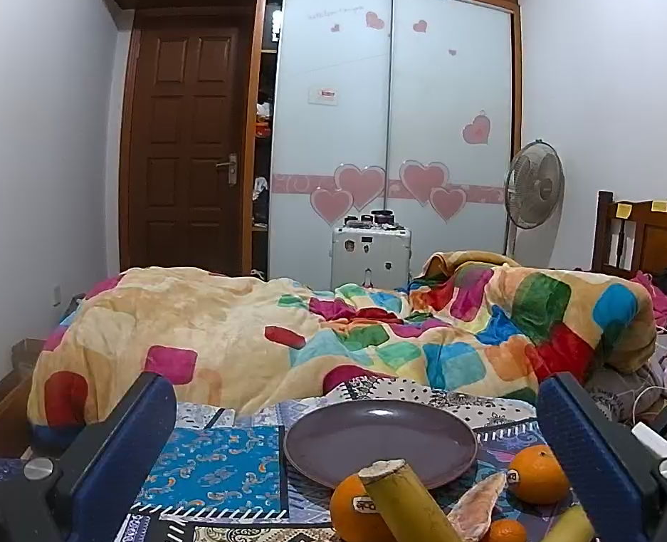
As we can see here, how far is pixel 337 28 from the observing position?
6.978 feet

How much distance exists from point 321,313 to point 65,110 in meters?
1.83

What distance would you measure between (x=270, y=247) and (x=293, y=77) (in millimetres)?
917

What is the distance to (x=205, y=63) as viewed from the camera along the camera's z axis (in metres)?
2.58

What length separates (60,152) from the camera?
1900 millimetres

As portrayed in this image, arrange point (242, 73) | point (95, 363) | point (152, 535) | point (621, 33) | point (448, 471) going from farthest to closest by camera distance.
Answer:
1. point (242, 73)
2. point (621, 33)
3. point (95, 363)
4. point (448, 471)
5. point (152, 535)

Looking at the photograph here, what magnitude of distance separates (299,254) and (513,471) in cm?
202.2

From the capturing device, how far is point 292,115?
2201 mm

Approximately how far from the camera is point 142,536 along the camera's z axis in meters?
0.28

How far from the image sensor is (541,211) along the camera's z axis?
1933 mm

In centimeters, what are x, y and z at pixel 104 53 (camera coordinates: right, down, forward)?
(-149.6, -136.9, 229.0)

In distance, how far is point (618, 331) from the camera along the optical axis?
713 mm

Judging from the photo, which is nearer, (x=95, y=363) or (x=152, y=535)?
(x=152, y=535)

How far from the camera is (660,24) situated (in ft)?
3.81

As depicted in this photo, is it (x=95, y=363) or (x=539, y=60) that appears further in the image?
(x=539, y=60)

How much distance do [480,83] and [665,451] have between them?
2.22 metres

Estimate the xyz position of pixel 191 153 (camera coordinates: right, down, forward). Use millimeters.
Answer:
(-935, -755, 2683)

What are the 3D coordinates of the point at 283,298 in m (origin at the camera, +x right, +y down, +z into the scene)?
(-0.127, 0.069, 1.112)

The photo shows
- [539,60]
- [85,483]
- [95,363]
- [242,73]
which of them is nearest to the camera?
[85,483]

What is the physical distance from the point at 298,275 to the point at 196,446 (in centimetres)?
190.5

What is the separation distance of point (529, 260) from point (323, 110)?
1.39m

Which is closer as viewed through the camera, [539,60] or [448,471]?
[448,471]

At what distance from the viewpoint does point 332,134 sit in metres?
2.24
